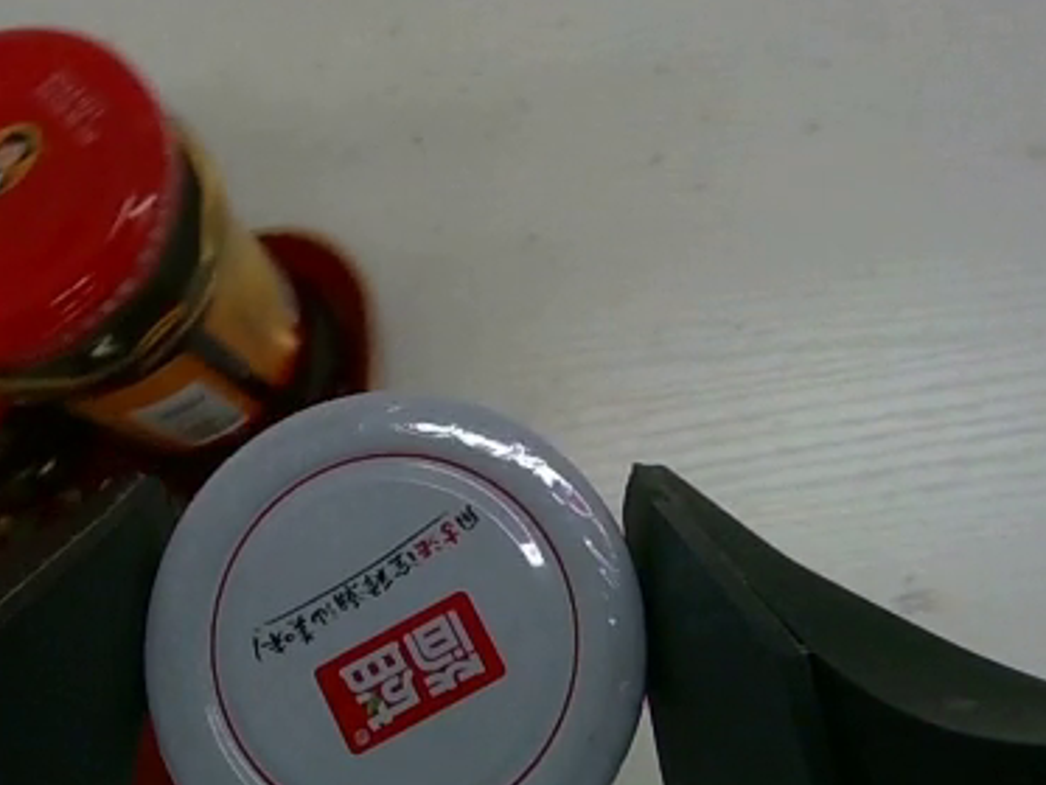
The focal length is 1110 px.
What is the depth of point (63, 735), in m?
0.105
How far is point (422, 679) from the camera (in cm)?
11.7
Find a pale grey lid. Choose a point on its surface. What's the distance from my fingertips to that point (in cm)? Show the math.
Where the fingertips would meet: at (396, 498), depth ≈ 14.9 cm
Pale grey lid: at (402, 651), depth ≈ 11.8 cm
Forward = object depth − fingertip depth = 11.8 − 14.9 = -3.1 cm
Right of the fingertips ≈ 0.2 cm
Down from the fingertips ≈ 1.3 cm
Distance = √(forward² + right² + down²) = √((-3.1)² + 0.2² + 1.3²) = 3.4 cm
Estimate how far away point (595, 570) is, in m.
0.122
